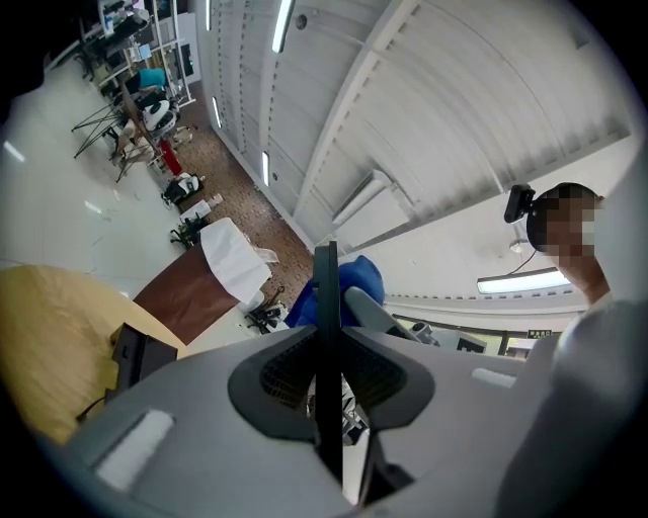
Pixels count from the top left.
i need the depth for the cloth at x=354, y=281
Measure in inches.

7.0 inches

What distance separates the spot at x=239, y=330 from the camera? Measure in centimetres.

233.6 centimetres

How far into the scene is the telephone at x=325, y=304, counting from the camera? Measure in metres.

0.110 metres

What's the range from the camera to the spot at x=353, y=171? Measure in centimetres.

218.1 centimetres

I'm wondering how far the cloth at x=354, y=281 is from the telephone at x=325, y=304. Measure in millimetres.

77 millimetres

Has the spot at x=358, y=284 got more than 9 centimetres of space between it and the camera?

yes

